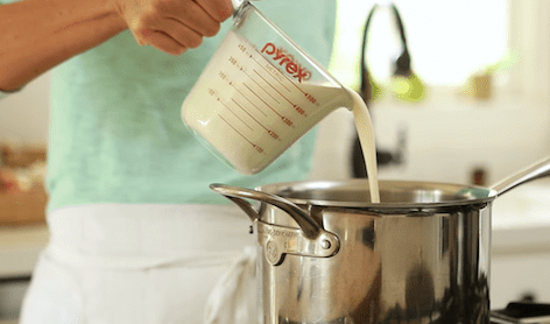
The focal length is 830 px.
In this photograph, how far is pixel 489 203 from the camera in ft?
1.97

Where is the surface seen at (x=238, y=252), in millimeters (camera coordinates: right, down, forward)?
(-42, 104, 950)

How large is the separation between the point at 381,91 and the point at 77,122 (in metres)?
1.66

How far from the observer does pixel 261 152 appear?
693 millimetres

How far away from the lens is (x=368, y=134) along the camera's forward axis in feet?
2.34

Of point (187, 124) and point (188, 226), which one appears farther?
point (188, 226)

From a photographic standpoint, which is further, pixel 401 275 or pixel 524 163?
pixel 524 163

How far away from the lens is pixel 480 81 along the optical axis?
267 cm

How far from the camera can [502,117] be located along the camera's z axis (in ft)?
8.77

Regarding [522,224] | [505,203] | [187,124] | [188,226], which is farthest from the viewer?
[505,203]

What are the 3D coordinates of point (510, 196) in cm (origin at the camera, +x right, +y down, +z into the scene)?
(71, 10, 249)

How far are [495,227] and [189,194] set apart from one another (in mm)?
1150

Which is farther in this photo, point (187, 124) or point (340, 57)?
point (340, 57)

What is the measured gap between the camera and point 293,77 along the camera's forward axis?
65 centimetres

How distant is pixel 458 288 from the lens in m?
0.57

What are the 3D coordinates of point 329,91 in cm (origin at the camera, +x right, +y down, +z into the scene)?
(4, -6, 66)

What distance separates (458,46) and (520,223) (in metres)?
0.93

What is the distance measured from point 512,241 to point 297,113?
1.38 meters

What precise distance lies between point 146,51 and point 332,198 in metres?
0.34

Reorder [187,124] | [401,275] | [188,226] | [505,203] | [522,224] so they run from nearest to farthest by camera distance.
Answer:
1. [401,275]
2. [187,124]
3. [188,226]
4. [522,224]
5. [505,203]

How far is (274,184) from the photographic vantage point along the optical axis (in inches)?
26.0

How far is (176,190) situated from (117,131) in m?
0.10

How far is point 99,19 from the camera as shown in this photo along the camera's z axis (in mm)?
766
